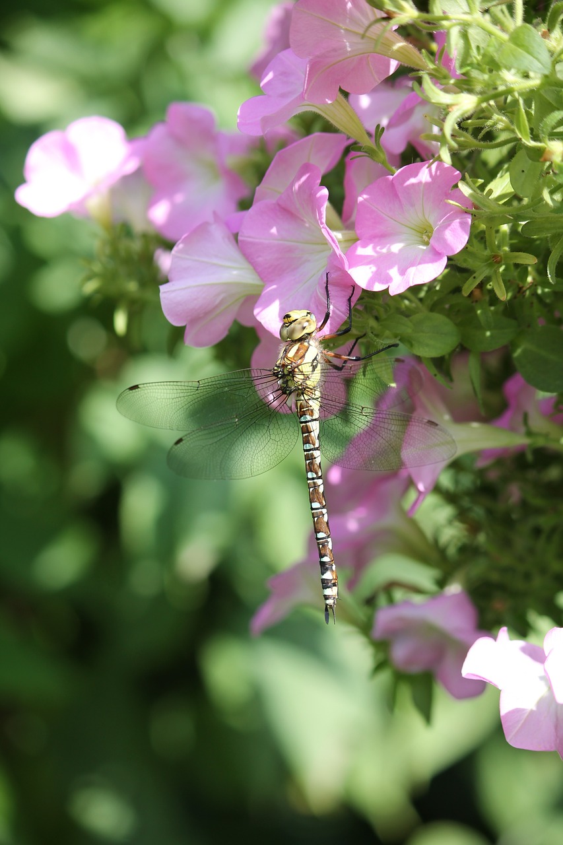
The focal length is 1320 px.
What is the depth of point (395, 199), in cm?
24.1
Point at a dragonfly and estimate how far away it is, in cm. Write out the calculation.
Position in the image: (319, 407)
Edges: (119, 410), (451, 438)
Apparent size = sqrt((451 - 119)**2 + (438 - 410)**2) = 333 px
Actual size ~ 8.0 cm
Distance = focal length * actual size / apparent size = 1320 * 8.0 / 333 = 31.7 cm
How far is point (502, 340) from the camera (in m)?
0.252
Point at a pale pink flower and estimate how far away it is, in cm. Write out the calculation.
Position in the image: (296, 253)
Edges: (298, 171), (327, 329)
Apparent size = sqrt((327 - 298)**2 + (329 - 171)**2) = 161 px
Actual size ~ 3.1 cm
Distance = focal length * actual size / apparent size = 1320 * 3.1 / 161 = 25.4 cm
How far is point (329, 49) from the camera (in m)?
0.235
